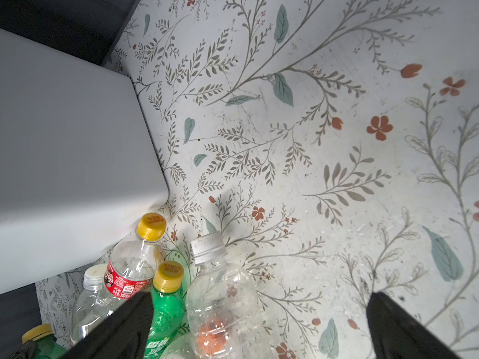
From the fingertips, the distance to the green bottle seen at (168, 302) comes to 0.21m.
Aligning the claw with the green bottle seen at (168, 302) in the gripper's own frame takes 0.10m to the left and 0.15m down.
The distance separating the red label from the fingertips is 0.25m.
